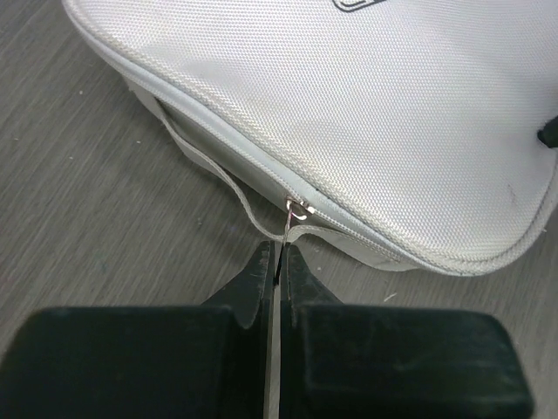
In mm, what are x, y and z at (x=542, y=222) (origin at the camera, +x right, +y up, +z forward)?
(115, -5, 147)

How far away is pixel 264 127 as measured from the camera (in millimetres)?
138

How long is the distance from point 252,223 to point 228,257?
2.7cm

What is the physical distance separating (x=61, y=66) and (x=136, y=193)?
0.113 meters

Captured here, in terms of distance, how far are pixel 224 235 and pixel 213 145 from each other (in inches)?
3.23

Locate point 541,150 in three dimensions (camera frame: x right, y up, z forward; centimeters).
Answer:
(12.2, 2.8, 15.6)

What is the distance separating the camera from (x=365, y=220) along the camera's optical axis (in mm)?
135

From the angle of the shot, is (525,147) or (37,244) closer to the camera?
(525,147)

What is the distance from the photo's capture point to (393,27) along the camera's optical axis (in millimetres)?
162

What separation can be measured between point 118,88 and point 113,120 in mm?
25

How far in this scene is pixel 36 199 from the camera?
22.5 cm

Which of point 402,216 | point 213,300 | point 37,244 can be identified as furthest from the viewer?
point 37,244

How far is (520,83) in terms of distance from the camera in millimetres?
165

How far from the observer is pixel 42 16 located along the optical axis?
25.4 centimetres

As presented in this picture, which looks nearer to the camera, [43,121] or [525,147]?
[525,147]

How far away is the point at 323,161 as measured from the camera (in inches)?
5.47

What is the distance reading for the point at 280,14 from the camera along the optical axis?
154 millimetres

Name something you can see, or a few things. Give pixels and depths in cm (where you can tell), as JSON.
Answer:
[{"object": "thin grey cord", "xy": [200, 157]}, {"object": "medicine kit", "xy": [392, 113], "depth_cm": 15.0}]
